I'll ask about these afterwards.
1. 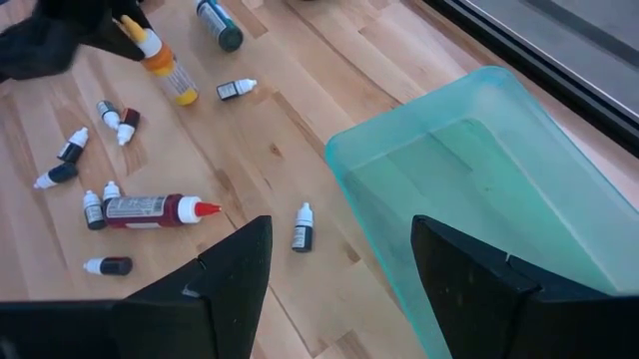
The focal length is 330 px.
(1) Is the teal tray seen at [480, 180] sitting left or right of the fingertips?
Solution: right
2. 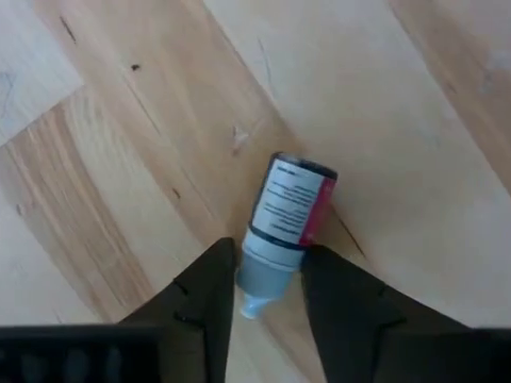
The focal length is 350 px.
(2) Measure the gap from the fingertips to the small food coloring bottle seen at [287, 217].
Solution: 2.5 centimetres
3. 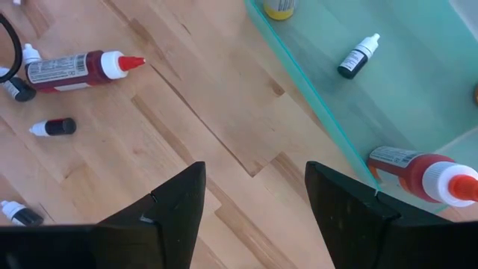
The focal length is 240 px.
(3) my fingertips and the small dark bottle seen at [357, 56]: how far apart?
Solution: 18.5 centimetres
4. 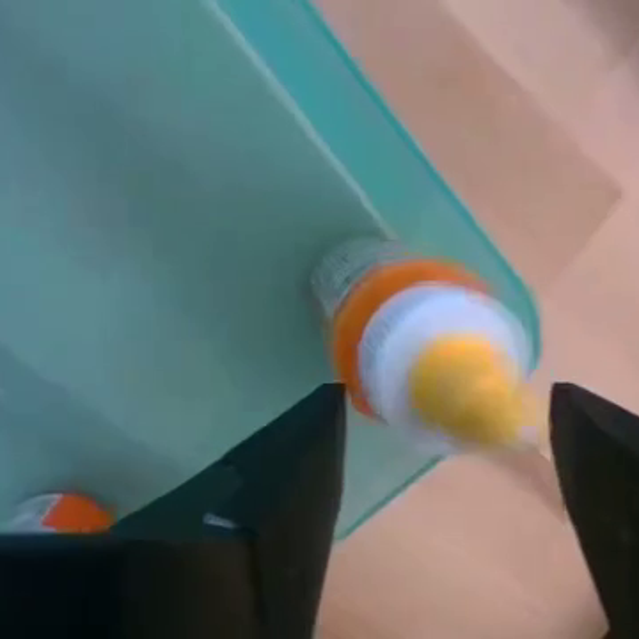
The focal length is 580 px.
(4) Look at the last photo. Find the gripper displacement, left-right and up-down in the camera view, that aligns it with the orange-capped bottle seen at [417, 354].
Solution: left 0.9 centimetres and up 1.6 centimetres
